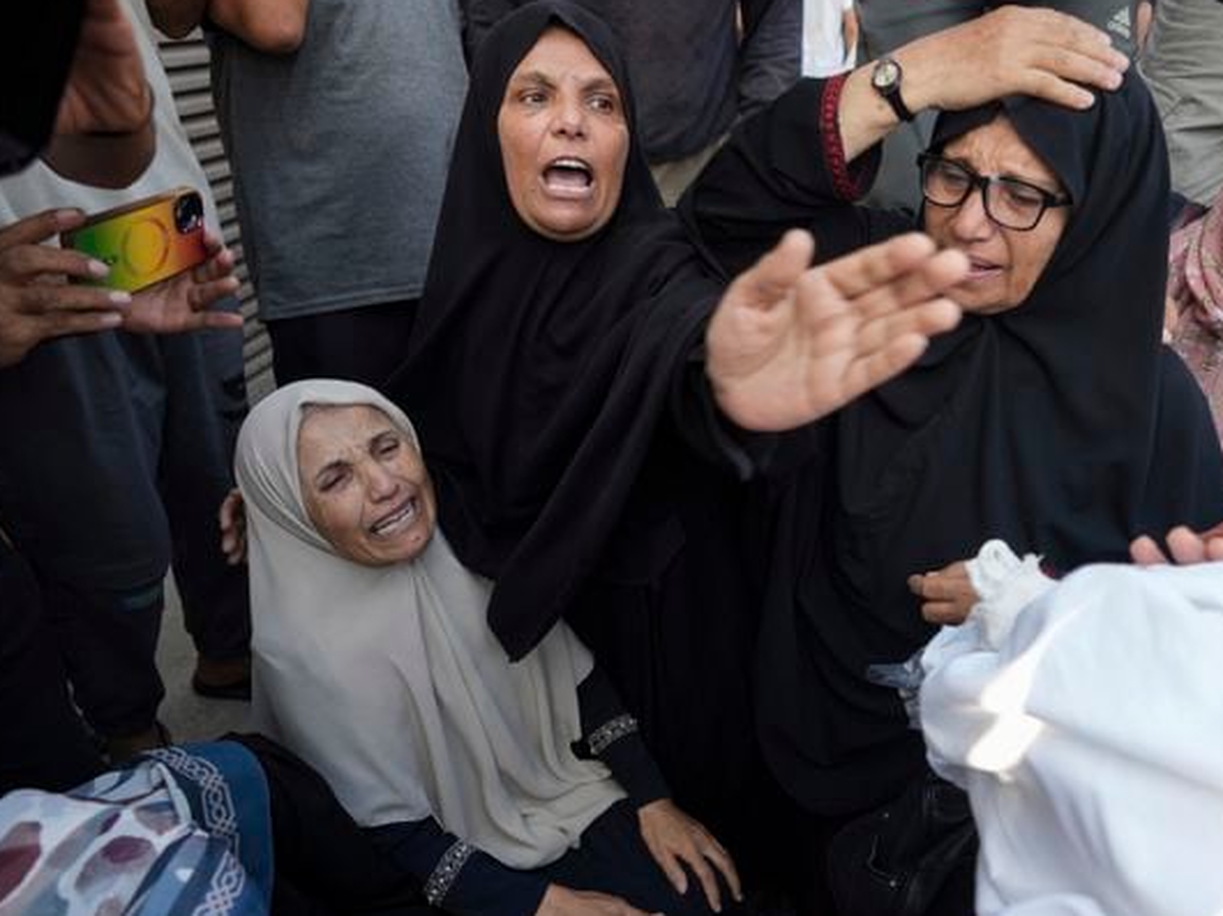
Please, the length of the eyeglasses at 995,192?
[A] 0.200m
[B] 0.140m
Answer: [B]
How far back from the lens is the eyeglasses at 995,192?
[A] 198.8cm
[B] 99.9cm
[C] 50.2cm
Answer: [B]
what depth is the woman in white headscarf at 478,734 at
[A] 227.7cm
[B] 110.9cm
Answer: [B]
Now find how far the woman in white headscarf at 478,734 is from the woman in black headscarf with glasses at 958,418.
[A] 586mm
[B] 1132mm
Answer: [A]
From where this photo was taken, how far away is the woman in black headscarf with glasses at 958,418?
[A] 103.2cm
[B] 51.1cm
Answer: [A]
